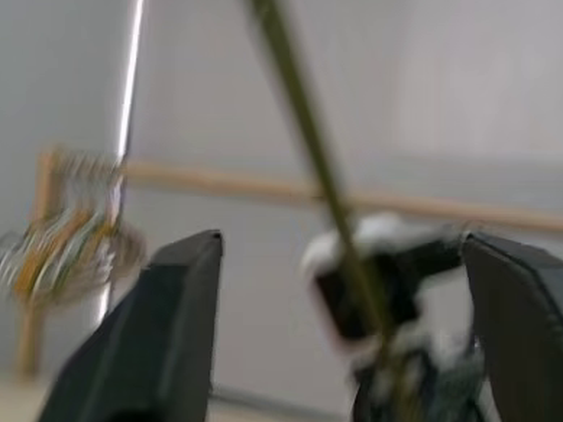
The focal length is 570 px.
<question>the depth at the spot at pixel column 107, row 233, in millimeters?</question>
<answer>The distance from the camera to the spot at pixel column 107, row 233 is 858mm.</answer>
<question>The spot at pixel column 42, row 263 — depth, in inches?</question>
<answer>In camera coordinates, the spot at pixel column 42, row 263 has a depth of 29.0in.</answer>
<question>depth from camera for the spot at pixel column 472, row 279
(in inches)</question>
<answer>Seen from the camera, the spot at pixel column 472, row 279 lies at a depth of 4.1in.</answer>
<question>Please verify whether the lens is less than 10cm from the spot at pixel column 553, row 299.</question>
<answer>Yes</answer>
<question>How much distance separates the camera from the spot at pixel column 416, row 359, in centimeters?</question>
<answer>From where the picture was taken, the spot at pixel column 416, row 359 is about 22.7cm away.</answer>
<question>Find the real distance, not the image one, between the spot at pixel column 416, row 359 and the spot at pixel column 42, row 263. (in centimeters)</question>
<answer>Taking depth into account, the spot at pixel column 416, row 359 and the spot at pixel column 42, row 263 are 62.3cm apart.</answer>
